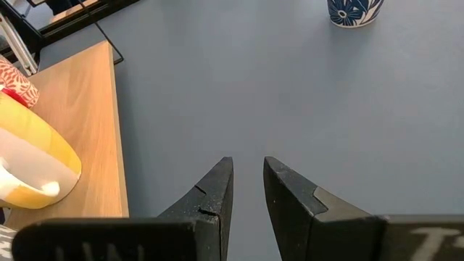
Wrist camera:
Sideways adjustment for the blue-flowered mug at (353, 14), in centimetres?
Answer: 15.8 centimetres right
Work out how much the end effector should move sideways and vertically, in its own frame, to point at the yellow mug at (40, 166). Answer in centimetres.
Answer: 18.4 centimetres left, 4.9 centimetres down
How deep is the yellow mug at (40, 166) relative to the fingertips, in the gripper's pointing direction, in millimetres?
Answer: 91 millimetres
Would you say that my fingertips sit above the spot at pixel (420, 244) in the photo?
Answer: yes
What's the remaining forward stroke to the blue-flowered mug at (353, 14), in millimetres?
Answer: 263 millimetres
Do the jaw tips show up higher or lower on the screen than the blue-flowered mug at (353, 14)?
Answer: lower
